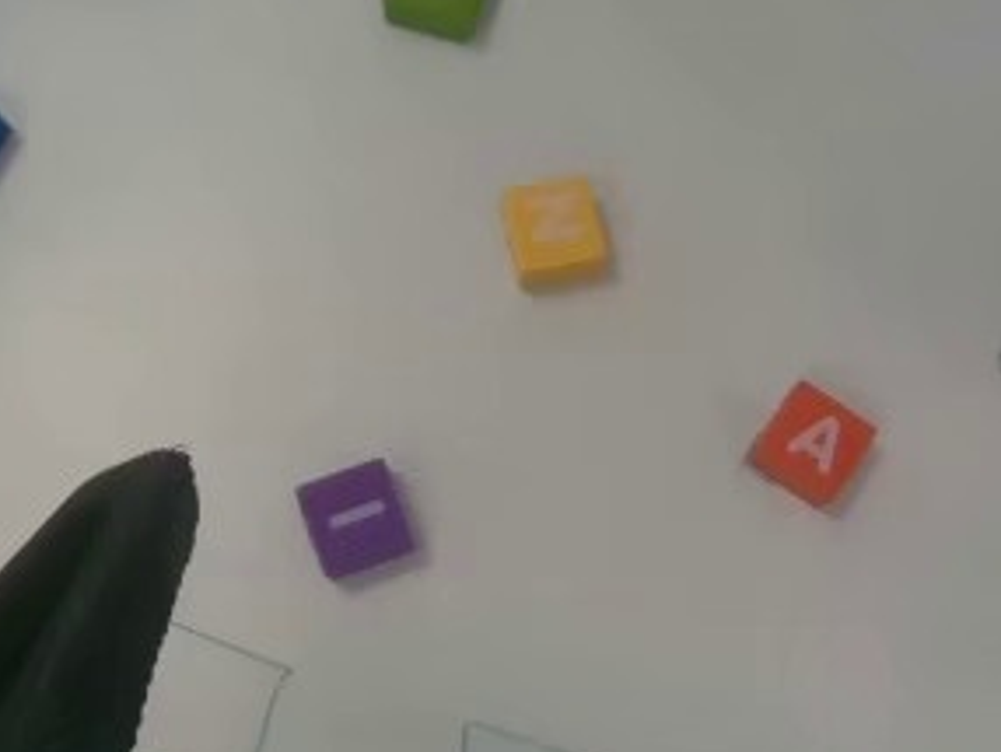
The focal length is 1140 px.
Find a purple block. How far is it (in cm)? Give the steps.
Location: (348, 501)
Endpoints: (338, 472), (374, 567)
Apparent span = √((374 - 338)² + (567 - 472)²) = 102 px
Actual span ≈ 3.2 cm
Distance from the camera = focal length · actual span / apparent span = 1140 · 3.2 / 102 = 35.8 cm
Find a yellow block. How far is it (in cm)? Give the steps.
Location: (551, 215)
Endpoints: (547, 184), (565, 281)
Apparent span = √((565 - 547)² + (281 - 184)²) = 99 px
Actual span ≈ 3.3 cm
Distance from the camera = focal length · actual span / apparent span = 1140 · 3.3 / 99 = 38.0 cm
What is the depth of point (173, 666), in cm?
36.1
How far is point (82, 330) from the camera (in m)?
0.377
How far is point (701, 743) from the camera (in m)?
0.363
